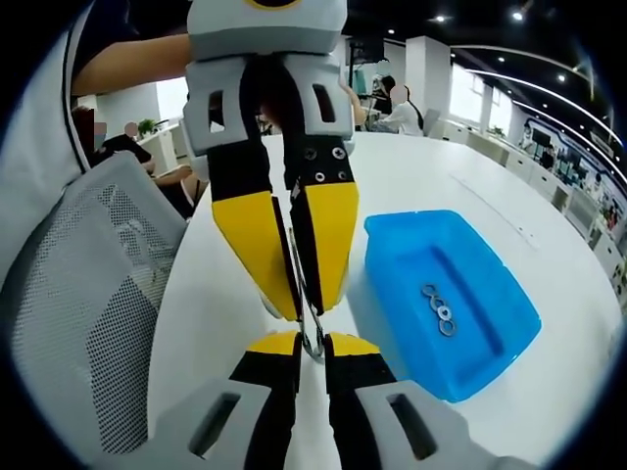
[request] Point (423, 130) is how far from the camera?
[reply] 74.6 inches
[request] ok so point (416, 153) and point (462, 147), which one is further away from the camera in this shot
[reply] Point (462, 147)
[request] Does point (398, 258) lie beyond 18 inches of the camera?
[reply] No
[request] Which has more distance from the camera: point (210, 273) or point (478, 338)?
[reply] Point (210, 273)
[request] In three-dimensional space, how far apart are point (210, 273) and point (462, 147)?
[reply] 46.6 inches
[request] What's the range from the camera to point (304, 396)?
[reply] 4.6 inches
[request] What is the distance between point (478, 338) and point (304, 396), measured point to point?
[reply] 6.4 inches
